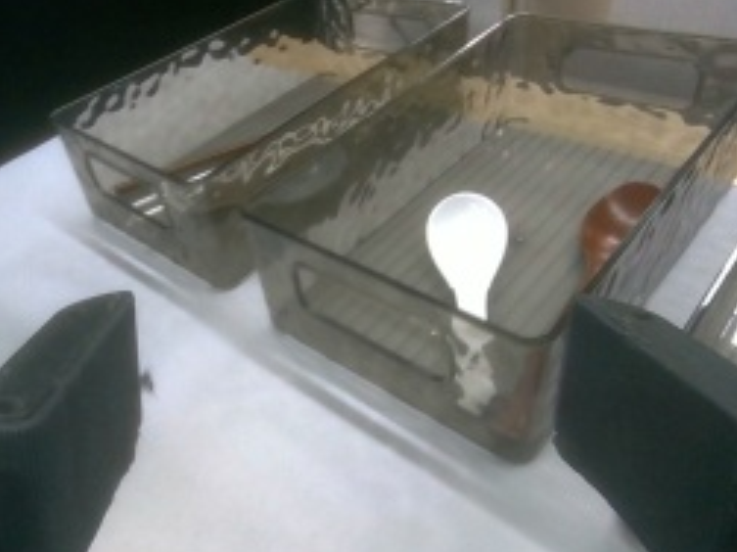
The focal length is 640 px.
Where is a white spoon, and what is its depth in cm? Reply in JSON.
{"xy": [465, 227], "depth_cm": 34.7}
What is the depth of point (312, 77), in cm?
56.2
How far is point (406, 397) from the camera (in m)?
0.28
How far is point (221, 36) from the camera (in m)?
0.48
